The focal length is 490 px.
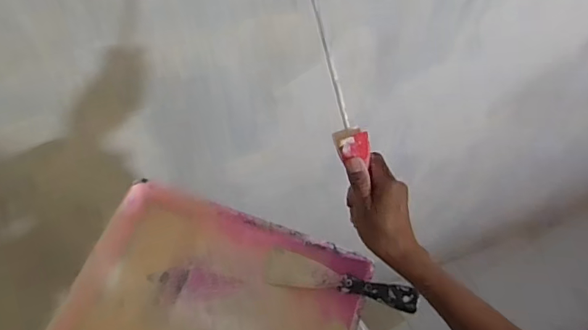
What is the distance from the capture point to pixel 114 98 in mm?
773

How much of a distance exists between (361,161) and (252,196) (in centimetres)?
70.8

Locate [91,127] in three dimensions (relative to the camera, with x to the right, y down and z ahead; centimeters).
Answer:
(-33.8, -6.3, 80.7)

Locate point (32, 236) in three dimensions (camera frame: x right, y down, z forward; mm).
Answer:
(-519, 141, 957)

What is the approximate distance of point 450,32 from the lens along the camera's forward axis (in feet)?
3.117

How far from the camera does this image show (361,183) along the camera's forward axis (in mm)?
507

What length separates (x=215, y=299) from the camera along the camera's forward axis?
64.6 cm

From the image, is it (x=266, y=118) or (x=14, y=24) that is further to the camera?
(x=266, y=118)

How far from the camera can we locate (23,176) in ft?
2.986

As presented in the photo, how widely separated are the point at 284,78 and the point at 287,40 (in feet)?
0.356

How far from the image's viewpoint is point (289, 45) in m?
0.818

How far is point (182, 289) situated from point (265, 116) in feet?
1.377

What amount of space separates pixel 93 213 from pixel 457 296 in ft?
2.494

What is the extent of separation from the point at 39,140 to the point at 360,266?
1.793 feet

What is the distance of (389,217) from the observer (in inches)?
19.92

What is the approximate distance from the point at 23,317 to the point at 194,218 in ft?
1.603

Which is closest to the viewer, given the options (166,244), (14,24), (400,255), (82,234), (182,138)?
(400,255)

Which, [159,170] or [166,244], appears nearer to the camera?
[166,244]

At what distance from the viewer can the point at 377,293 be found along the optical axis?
58.8cm

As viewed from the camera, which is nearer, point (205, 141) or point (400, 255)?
point (400, 255)

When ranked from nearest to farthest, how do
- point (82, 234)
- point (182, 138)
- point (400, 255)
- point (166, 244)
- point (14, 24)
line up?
point (400, 255), point (14, 24), point (166, 244), point (182, 138), point (82, 234)

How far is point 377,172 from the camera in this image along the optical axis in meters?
0.520

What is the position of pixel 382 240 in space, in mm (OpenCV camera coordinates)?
(91, 78, 505)
